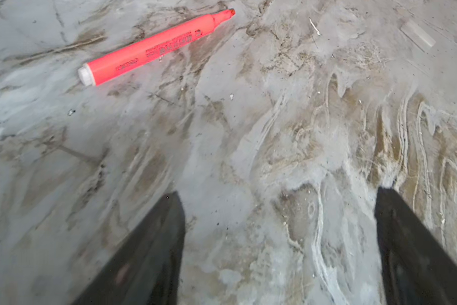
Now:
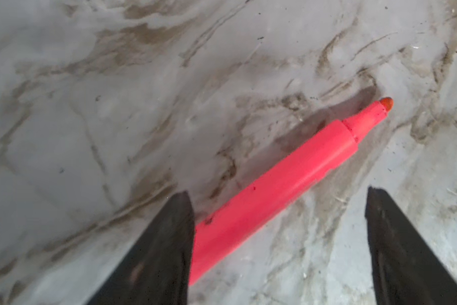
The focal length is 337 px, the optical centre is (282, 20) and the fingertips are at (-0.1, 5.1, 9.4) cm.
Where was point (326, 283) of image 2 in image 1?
[194, 94]
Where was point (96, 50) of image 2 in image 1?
out of view
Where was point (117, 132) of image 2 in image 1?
[73, 9]
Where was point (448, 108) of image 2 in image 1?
[267, 24]
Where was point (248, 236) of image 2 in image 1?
[149, 62]
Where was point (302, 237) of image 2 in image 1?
[181, 70]
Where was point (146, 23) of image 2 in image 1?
out of view
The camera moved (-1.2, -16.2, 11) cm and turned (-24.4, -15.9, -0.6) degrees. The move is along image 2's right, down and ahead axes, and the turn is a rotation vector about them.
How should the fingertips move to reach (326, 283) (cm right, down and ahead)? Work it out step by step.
In image 1: (194, 94)
Lens distortion: small
Corrected for the turn = (194, 94) rotated by (24.4, 15.9, 0.6) degrees = (291, -53)
Parallax in y = -53 − 283 = -336 px
Pixels from centre = -53 − 20 = -73 px
Depth = (focal length × move down − pixels from centre × move ahead) / parallax = (337 × (-16.2) − (-73) × 11) / (-336) = (-5459.4 − (-803)) / (-336) = -4656.4 / (-336) = 13.9 cm
Right of the camera ≈ 1.8 cm
Down from the camera ≈ 10.1 cm
Offset = (right, down, depth) − fingertips = (1.8, 10.1, 13.9) − (-0.1, 5.1, 9.4) = (1.9, 5.0, 4.5) cm
Between the fingers? no
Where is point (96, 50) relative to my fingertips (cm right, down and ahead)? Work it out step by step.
In image 1: out of view, so can't triangulate
Depth ≈ 14.8 cm
Right of the camera = (x − centre x) × depth / focal length = (96 − 282) × 14.8 / 337 = -8.2 cm
Down from the camera = (y − centre y) × depth / focal length = (50 − 20) × 14.8 / 337 = 1.3 cm
Offset = (right, down, depth) − fingertips = (-8.2, 1.3, 14.8) − (-0.1, 5.1, 9.4) = (-8.1, -3.8, 5.4) cm
Between the fingers? no
